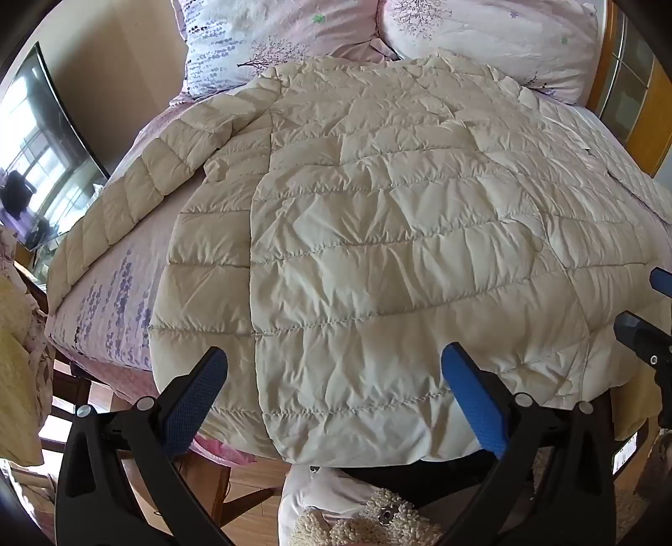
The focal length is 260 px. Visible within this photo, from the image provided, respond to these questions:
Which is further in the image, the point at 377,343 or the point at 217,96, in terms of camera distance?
the point at 217,96

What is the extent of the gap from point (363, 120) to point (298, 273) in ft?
0.597

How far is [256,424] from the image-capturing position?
128 millimetres

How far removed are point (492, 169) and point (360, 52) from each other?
393 mm

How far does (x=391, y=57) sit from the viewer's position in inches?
14.62

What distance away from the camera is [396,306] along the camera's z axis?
0.450ft

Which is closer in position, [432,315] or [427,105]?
[432,315]

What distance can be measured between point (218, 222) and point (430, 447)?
0.204m

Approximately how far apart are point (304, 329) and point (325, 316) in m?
0.014

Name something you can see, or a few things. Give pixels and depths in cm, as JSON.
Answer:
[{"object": "pink flowered sheet", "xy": [113, 294], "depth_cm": 18.7}]

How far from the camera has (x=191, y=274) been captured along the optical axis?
0.158 metres

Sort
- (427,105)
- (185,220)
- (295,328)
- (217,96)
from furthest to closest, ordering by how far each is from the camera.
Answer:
(217,96) → (427,105) → (185,220) → (295,328)

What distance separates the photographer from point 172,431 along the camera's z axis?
0.058 m

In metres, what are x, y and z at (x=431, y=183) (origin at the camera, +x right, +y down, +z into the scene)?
(0.071, -0.068, 0.174)

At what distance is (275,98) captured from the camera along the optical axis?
0.296 meters

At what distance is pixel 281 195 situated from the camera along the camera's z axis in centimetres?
18.4

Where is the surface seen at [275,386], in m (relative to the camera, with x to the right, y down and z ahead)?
(-0.033, 0.062, 0.133)

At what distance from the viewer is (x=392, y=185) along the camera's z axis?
0.177 meters
